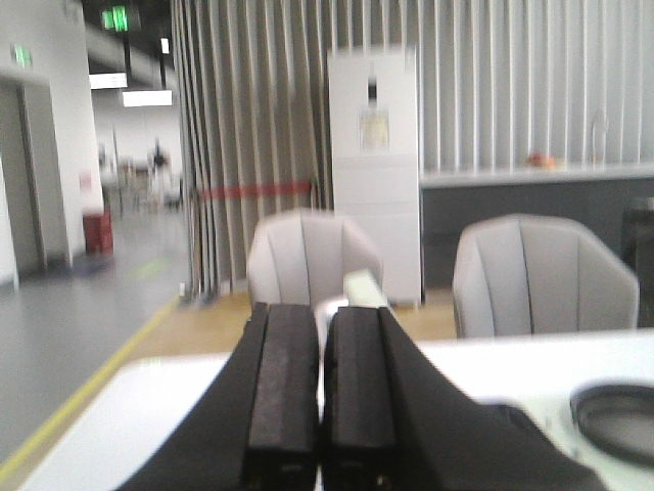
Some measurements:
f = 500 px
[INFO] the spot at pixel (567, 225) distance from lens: 145.6 centimetres
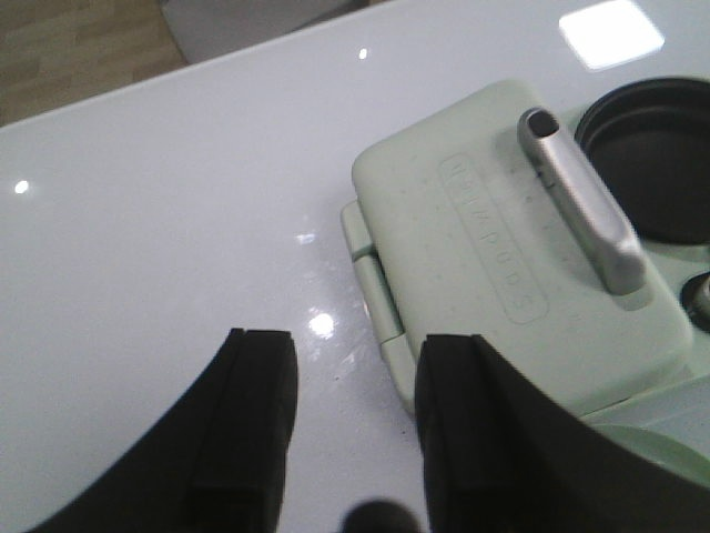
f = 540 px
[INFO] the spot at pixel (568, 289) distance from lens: 35.5 centimetres
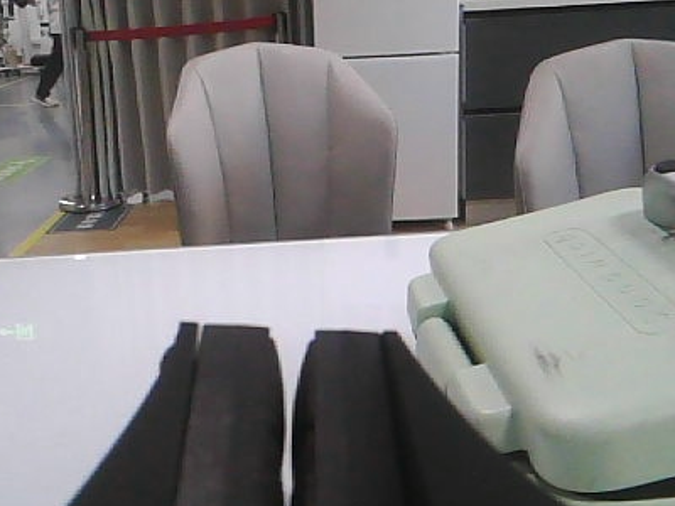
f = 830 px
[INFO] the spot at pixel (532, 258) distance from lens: 51.5 centimetres
